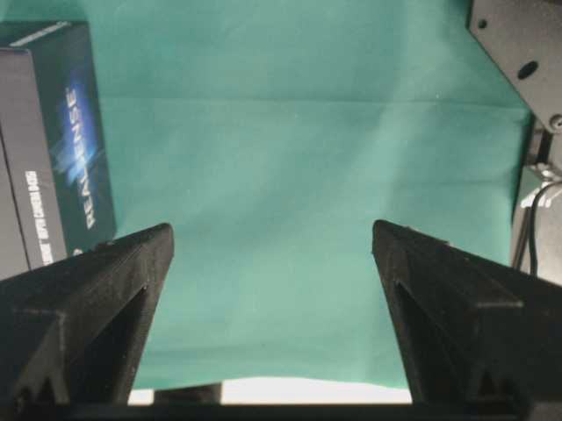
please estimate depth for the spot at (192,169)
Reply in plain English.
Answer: From where the picture was taken, the spot at (192,169) is about 0.381 meters away.
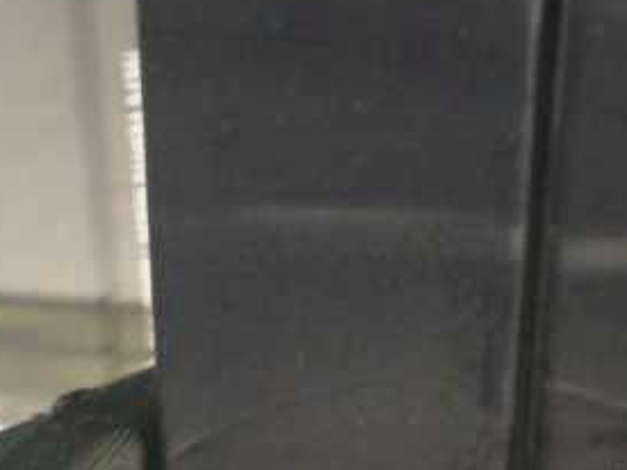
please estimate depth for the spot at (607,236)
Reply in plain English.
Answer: From where the picture was taken, the spot at (607,236) is about 0.114 meters away.
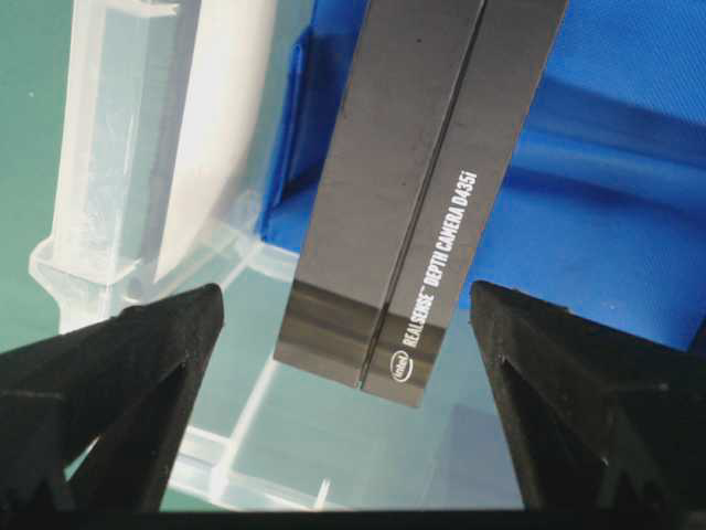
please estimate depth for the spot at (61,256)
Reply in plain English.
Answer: From where the picture was taken, the spot at (61,256) is about 0.194 meters away.
